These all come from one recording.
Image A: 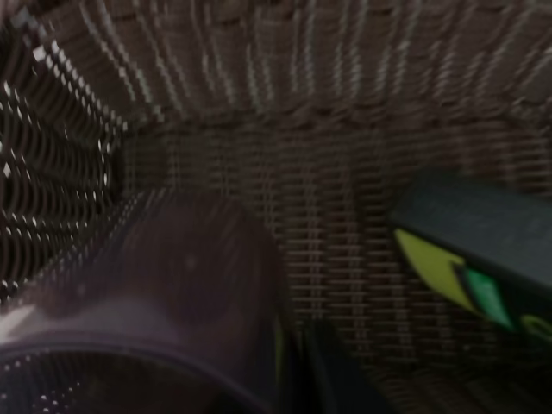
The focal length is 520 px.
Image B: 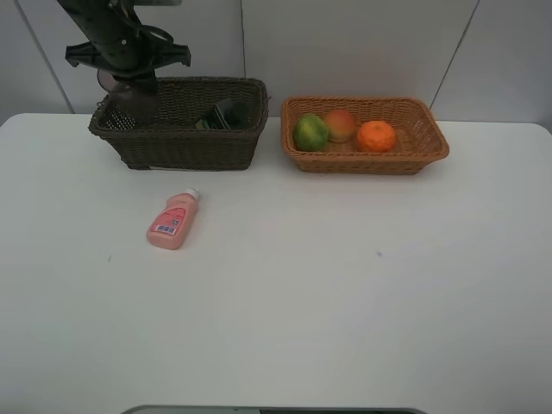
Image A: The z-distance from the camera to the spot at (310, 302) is 26.6cm.
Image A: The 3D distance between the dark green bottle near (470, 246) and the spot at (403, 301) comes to 7.5cm.
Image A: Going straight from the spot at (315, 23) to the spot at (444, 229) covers 10.3cm.
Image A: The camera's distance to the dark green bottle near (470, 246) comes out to 20.0cm.
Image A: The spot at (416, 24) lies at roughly 22.9cm from the camera.
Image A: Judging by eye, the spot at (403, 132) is 28.4cm from the camera.
